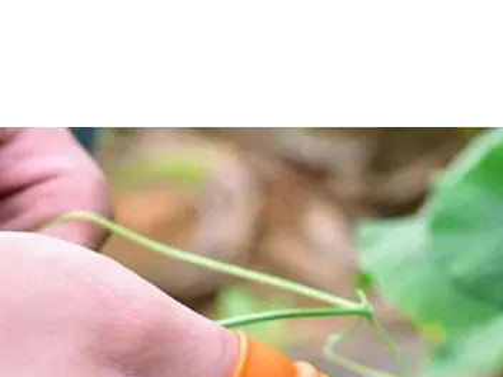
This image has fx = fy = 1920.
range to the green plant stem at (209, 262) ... 490 millimetres
